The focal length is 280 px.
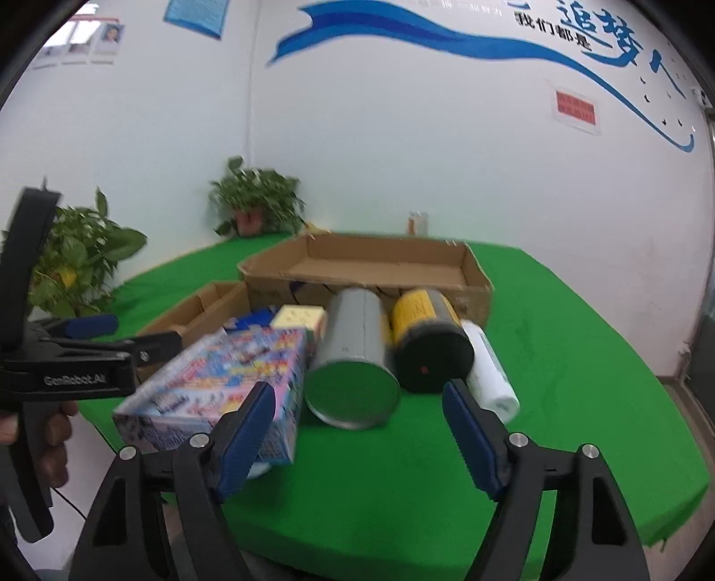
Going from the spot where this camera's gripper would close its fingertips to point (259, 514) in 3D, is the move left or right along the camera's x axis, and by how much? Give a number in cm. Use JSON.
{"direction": "left", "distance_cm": 8.5}

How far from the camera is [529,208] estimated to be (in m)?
1.003

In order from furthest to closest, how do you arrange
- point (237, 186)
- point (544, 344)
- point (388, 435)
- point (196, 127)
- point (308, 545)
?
point (237, 186) > point (196, 127) > point (544, 344) > point (388, 435) > point (308, 545)

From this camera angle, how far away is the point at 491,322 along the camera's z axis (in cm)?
45.4

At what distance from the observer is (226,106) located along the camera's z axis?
3.220ft

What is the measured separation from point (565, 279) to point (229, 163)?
177.5cm

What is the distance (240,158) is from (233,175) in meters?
0.096

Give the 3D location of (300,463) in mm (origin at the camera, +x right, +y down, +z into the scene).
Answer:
(-56, 143, 225)

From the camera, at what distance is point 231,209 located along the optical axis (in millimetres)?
1285

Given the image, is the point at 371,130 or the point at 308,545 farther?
the point at 371,130

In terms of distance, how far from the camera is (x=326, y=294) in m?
0.447

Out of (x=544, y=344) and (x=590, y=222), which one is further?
(x=590, y=222)

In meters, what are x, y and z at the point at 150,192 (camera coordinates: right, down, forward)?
(-0.836, -0.466, 0.782)

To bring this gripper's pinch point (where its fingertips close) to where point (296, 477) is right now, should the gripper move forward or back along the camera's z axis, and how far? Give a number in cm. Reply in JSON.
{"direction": "forward", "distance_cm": 8.2}

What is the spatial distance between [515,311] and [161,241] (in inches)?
49.23

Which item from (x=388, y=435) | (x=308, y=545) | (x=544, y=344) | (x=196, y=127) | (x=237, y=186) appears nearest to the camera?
(x=308, y=545)

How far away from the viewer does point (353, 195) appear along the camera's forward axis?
123.4 centimetres

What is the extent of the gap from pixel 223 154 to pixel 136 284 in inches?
31.78

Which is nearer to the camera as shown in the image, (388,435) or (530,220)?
(388,435)

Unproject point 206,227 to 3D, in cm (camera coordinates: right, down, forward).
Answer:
(-75.2, -40.2, 115.1)

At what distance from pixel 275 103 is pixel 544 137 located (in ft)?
4.367

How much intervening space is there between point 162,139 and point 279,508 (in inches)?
49.66

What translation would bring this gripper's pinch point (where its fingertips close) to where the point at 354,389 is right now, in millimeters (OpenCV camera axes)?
(-8, 36, 115)

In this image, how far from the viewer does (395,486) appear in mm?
205

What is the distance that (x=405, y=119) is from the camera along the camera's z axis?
1.007 m

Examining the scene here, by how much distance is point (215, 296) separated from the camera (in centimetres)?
50.0

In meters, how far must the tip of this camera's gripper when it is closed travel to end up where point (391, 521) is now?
0.142
